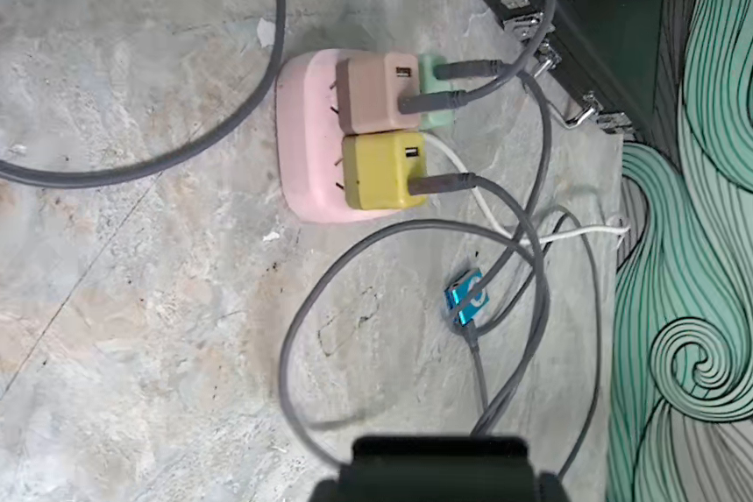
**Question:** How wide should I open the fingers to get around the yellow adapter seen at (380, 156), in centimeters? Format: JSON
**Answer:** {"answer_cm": 4.9}

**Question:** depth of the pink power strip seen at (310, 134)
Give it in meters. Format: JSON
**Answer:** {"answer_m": 0.334}

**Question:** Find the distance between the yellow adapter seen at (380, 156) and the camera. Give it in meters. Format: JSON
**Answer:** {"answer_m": 0.331}

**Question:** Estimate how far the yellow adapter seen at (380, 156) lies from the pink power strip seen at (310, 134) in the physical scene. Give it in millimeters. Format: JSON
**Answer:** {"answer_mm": 42}

